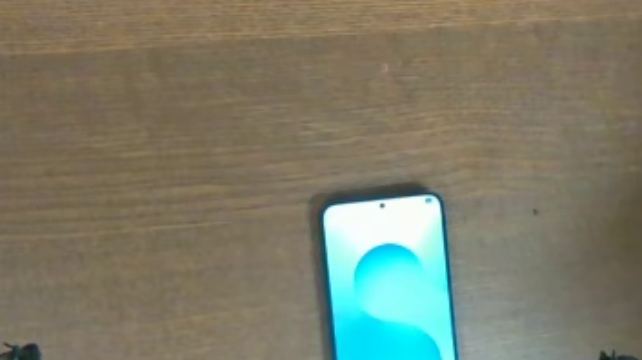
What is the distance between the camera and the spot at pixel <630, 144> (meters)? Number only.
0.391
What's the range from the camera to the spot at pixel <75, 293> (meters)? Number only.
0.334
Quick one: depth of the spot at pixel <219, 277> (meters)? Number only.
0.347
Find the distance between the spot at pixel <570, 168> and the camera. Use meters. Number only.
0.383
How much distance separates the camera from the spot at pixel <275, 299> (meters)? Number only.
0.351
